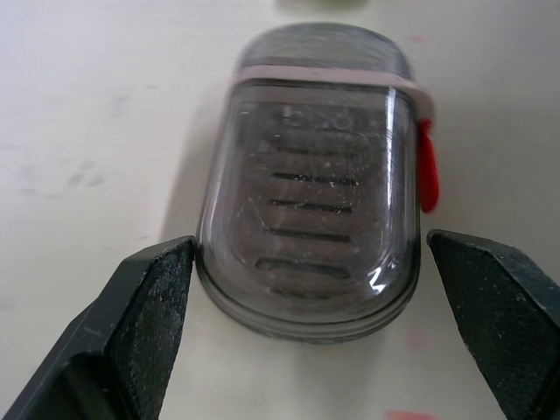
Operator: Report the depth value at pixel (x=271, y=353).
1: 160mm
2: 105mm
Robot: 2: 105mm
Operator: Can you measure pixel (x=499, y=332) to pixel (x=382, y=237)?
1: 31mm
2: 9mm
3: 5mm
4: 17mm
Robot: 1: 31mm
Operator: Need to know the nearer one: pixel (x=155, y=222) or pixel (x=382, y=237).
1: pixel (x=155, y=222)
2: pixel (x=382, y=237)
Robot: 2: pixel (x=382, y=237)
Operator: closest to cam between pixel (x=499, y=332) and pixel (x=227, y=157)?
1: pixel (x=499, y=332)
2: pixel (x=227, y=157)
Robot: 1: pixel (x=499, y=332)
Operator: Estimate how far from the lens pixel (x=533, y=280) is.
1: 64mm
2: 33mm
Robot: 1: 64mm
Operator: How far is pixel (x=304, y=306) from me, looking through this camera?
1: 53mm
2: 85mm
3: 137mm
Robot: 2: 85mm
